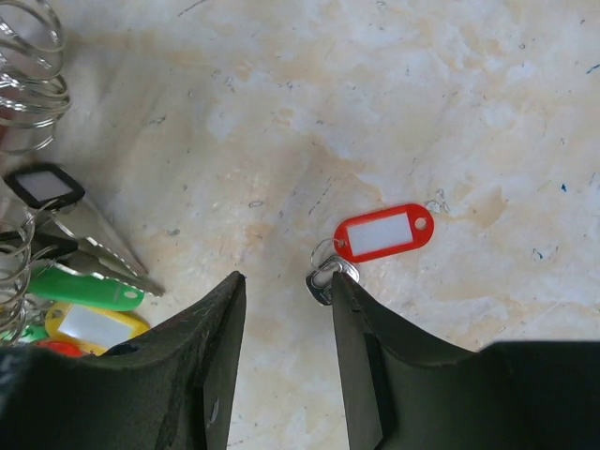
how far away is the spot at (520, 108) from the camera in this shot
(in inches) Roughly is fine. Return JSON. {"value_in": 7}
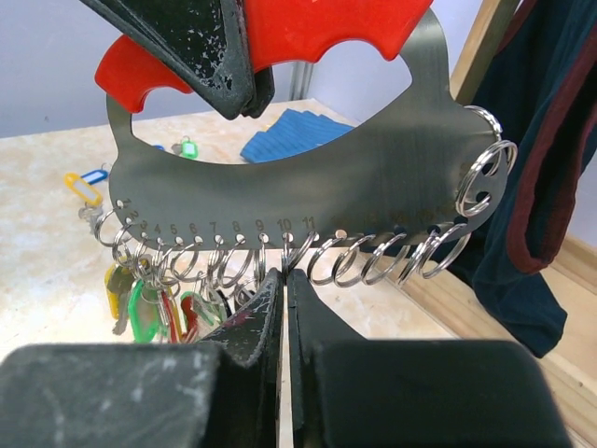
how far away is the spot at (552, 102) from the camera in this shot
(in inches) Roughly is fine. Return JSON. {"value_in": 9}
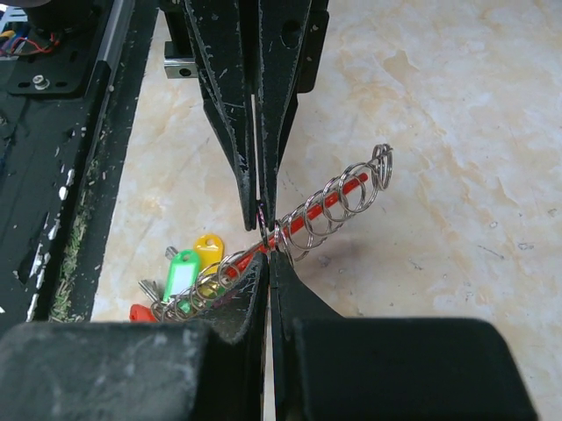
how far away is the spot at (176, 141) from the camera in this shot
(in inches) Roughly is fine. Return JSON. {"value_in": 12}
